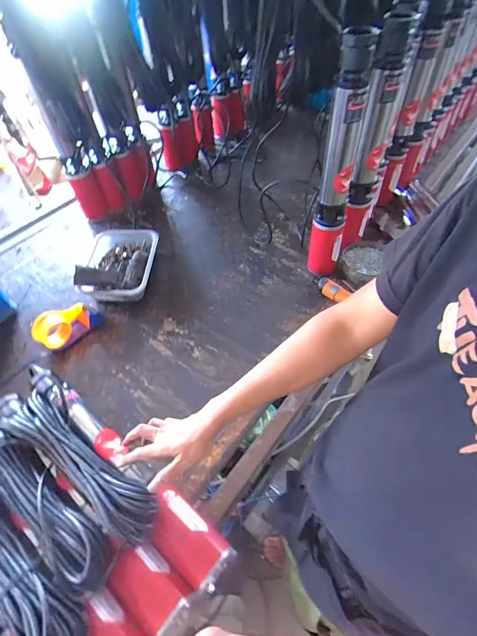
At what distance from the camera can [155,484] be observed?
0.505 meters

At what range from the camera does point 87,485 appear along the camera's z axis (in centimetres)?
54.3

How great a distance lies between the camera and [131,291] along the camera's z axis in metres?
0.903

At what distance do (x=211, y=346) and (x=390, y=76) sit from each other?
0.687 metres

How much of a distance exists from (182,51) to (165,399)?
0.989 meters

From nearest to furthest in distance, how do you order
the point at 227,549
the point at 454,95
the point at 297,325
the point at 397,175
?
the point at 227,549 → the point at 297,325 → the point at 397,175 → the point at 454,95

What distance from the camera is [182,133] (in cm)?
127.4

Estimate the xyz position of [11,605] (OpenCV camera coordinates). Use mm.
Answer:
(-301, 382, 458)

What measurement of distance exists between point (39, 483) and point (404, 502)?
54.9cm

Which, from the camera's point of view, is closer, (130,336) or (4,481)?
(4,481)

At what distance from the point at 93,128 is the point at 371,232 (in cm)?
89.5

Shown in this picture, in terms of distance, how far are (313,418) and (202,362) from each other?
74.6 cm

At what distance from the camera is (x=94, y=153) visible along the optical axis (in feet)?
3.578

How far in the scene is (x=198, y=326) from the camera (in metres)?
0.894

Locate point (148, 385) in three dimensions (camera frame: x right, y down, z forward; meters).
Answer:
(-0.206, 0.155, 0.792)

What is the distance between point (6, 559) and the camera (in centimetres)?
51.0

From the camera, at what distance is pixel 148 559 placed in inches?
20.51

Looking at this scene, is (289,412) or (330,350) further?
(289,412)

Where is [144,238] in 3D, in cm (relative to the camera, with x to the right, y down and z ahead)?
(-28.5, -24.1, 104.8)

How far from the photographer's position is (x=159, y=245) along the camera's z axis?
1.087 meters

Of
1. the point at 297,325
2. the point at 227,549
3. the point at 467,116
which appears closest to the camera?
the point at 227,549

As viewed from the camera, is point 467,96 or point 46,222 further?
point 467,96

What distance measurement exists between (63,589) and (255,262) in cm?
84.6
